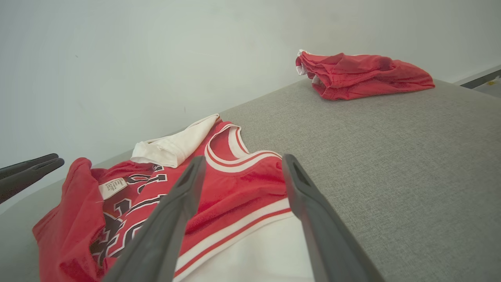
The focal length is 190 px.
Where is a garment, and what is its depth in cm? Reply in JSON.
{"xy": [355, 76], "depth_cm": 27.6}
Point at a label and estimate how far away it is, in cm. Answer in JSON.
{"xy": [110, 188], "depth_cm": 24.7}
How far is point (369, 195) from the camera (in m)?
0.170
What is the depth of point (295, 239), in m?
0.161
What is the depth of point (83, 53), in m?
0.487
